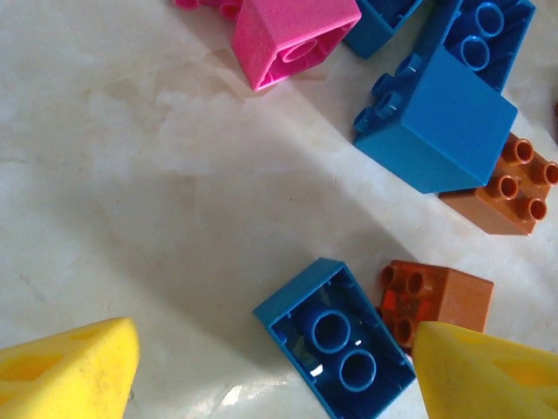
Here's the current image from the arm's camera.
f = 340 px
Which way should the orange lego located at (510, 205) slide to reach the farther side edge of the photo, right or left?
left
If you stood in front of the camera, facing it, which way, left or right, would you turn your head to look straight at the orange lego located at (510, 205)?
left
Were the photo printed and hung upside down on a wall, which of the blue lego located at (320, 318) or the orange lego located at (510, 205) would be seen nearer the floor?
the orange lego
